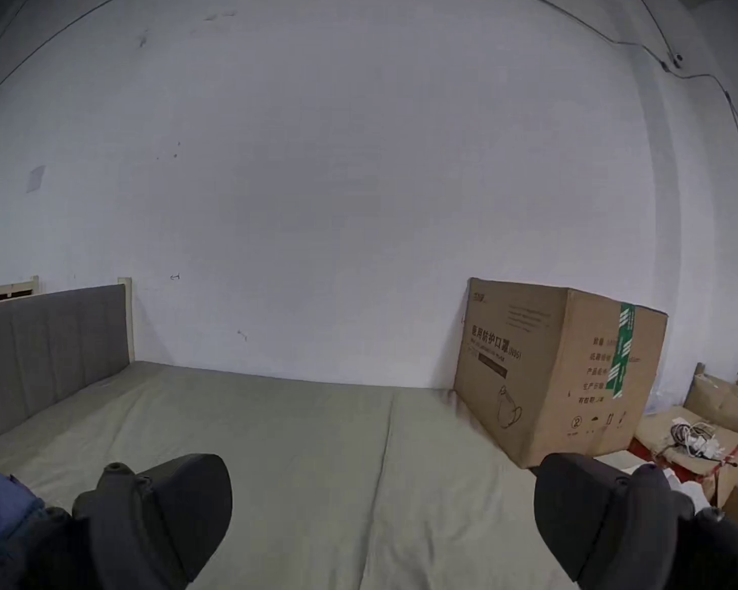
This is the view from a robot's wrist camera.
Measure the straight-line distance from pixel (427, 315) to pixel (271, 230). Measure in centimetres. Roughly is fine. Around 70cm.
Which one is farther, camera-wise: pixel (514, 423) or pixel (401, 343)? Pixel (401, 343), I'd say.
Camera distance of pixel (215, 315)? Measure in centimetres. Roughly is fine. Close to 108cm.
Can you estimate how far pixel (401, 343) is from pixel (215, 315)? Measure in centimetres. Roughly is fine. About 77cm, straight-line.
